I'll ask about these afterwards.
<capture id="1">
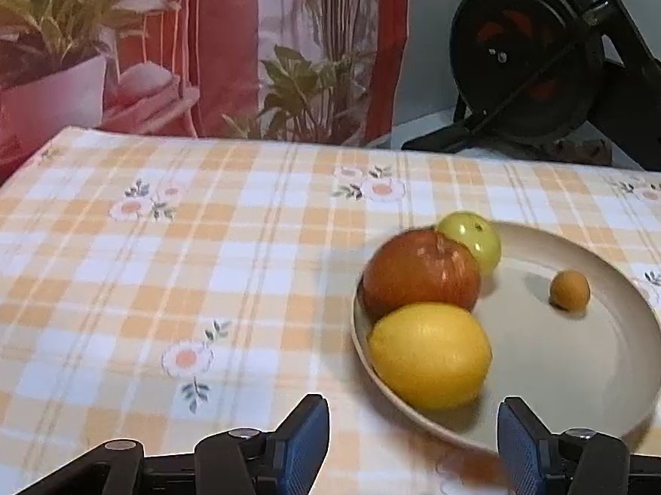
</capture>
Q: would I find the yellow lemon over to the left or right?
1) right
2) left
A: 1
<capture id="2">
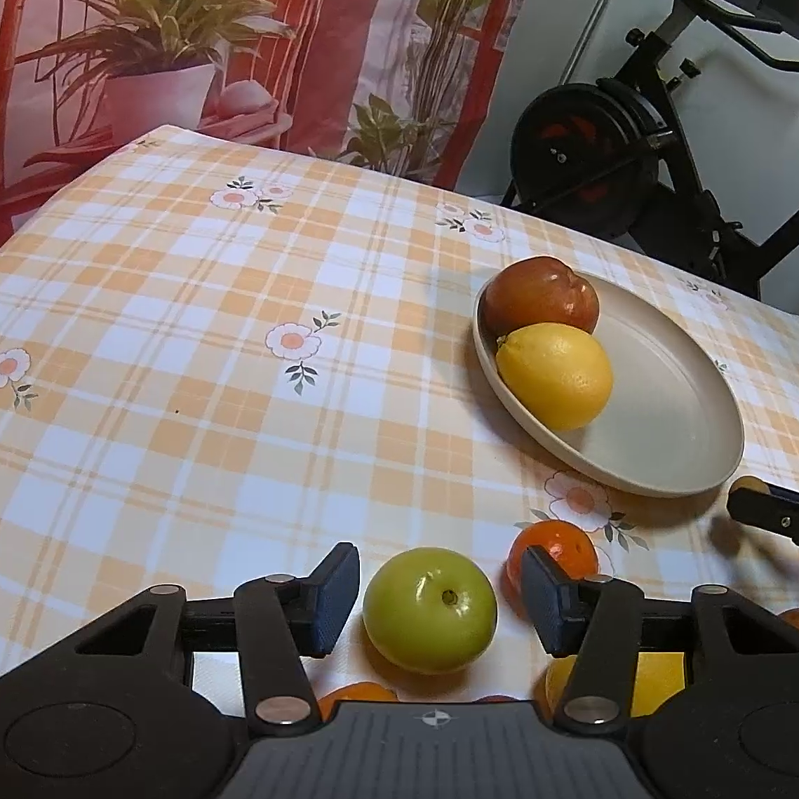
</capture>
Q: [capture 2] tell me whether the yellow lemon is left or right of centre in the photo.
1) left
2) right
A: 2
